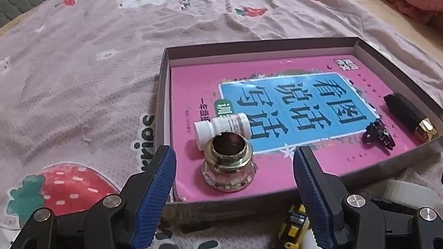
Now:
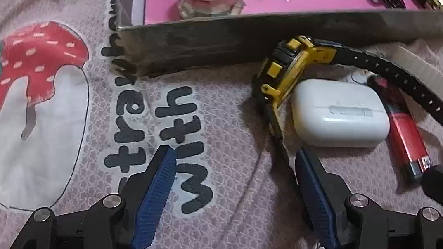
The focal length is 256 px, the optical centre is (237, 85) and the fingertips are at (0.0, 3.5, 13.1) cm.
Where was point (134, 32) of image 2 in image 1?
[171, 206]
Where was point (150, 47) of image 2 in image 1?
[184, 215]
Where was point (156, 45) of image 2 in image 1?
[189, 214]
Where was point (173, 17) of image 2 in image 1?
[199, 182]
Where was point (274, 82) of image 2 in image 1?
[294, 239]
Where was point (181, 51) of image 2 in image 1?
[208, 217]
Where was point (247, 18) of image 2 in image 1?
[262, 195]
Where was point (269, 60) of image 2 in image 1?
[287, 224]
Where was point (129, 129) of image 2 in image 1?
out of view
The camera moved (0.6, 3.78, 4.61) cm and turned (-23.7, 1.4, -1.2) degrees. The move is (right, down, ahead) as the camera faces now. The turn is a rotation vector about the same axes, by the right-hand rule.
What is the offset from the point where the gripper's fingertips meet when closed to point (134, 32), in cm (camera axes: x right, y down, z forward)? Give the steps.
Same point in image 1: (171, 206)
Lens distortion: too large to triangulate
Depth ≈ 11.9 cm
Right of the camera ≈ -5.2 cm
Down from the camera ≈ -2.7 cm
Offset = (right, down, depth) - fingertips = (-5.2, -2.7, 11.9) - (0.0, 3.5, 13.1) = (-5.2, -6.2, -1.2) cm
Between the fingers? no
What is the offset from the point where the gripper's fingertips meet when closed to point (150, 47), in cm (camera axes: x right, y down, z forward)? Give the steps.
Same point in image 1: (184, 215)
Lens distortion: too large to triangulate
Depth ≈ 13.1 cm
Right of the camera ≈ -4.7 cm
Down from the camera ≈ -2.0 cm
Offset = (right, down, depth) - fingertips = (-4.7, -2.0, 13.1) - (0.0, 3.5, 13.1) = (-4.7, -5.5, 0.0) cm
Between the fingers? no
